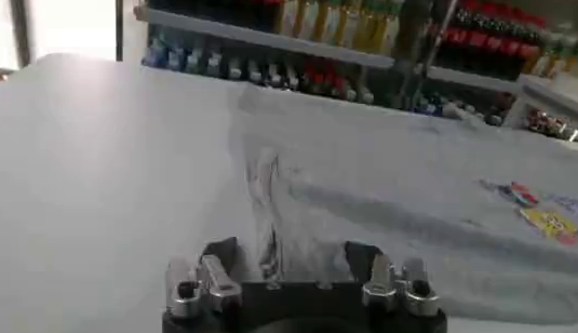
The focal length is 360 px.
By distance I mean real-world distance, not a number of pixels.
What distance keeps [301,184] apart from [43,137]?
0.715ft

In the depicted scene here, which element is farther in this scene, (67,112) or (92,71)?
(92,71)

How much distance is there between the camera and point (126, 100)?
0.38 meters

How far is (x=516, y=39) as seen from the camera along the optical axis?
4.340 ft

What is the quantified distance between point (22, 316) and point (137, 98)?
0.27 meters

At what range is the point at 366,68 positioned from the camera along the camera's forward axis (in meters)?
1.46

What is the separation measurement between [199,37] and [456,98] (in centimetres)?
107.0

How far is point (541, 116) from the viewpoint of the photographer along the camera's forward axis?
152.1cm

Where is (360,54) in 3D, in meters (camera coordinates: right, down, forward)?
(0.243, -0.384, 1.233)

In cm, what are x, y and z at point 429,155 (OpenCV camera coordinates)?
(16.8, -1.4, 43.5)

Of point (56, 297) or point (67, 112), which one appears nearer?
point (56, 297)

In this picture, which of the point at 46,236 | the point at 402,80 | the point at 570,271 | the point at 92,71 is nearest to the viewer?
the point at 46,236

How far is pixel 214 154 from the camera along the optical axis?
1.063 ft

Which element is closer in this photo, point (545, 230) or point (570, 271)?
point (570, 271)

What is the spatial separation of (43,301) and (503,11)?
159.2 centimetres

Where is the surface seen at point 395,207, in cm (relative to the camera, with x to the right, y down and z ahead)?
(8.7, 3.3, 29.5)

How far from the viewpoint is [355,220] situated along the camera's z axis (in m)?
0.29

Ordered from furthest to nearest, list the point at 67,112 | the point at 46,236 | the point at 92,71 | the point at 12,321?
the point at 92,71
the point at 67,112
the point at 46,236
the point at 12,321

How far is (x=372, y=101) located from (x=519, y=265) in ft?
3.71

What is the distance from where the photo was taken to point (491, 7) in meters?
1.29

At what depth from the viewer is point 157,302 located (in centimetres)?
18.4

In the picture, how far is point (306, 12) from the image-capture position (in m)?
1.17

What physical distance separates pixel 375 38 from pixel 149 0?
761 millimetres
